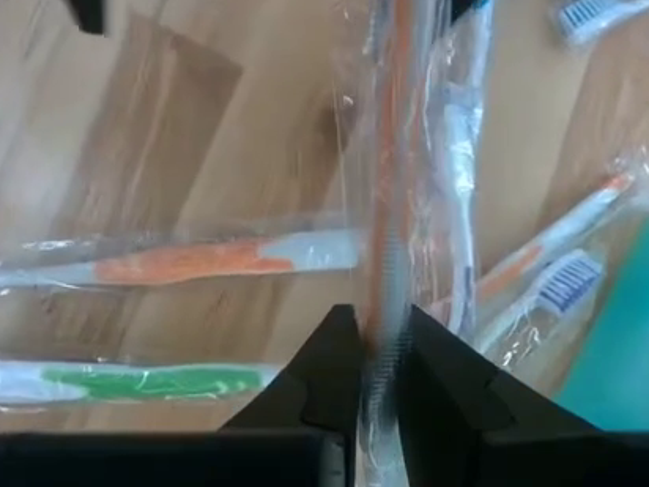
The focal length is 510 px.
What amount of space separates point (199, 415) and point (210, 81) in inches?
4.37

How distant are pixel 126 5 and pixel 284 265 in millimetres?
100

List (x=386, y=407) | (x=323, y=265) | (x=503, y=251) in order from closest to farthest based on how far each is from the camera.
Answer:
(x=386, y=407) < (x=323, y=265) < (x=503, y=251)

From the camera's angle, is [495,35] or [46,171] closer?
[46,171]

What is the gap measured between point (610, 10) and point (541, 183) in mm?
86

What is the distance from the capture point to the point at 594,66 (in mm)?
221

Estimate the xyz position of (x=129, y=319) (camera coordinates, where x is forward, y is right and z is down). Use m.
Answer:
(0.162, -0.061, 0.024)

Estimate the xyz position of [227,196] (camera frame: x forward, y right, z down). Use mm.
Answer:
(173, -33, -16)

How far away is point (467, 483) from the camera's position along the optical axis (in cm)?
6.0

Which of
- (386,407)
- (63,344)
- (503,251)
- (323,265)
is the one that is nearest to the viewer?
(386,407)

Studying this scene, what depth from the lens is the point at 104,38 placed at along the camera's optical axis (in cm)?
16.4

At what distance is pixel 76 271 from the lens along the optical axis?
0.520 ft

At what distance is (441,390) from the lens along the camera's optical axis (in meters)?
0.069

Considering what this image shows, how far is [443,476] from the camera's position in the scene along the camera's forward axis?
68mm

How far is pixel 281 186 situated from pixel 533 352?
11.9 cm

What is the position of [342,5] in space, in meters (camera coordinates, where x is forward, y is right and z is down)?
(0.188, 0.007, -0.088)

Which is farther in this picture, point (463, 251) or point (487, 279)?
point (487, 279)

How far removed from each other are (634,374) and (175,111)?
0.184 metres

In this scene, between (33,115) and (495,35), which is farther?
(495,35)

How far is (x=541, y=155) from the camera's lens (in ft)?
0.689

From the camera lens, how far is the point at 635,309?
0.197m

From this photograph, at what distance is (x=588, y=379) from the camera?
7.65 inches

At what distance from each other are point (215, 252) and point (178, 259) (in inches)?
0.46
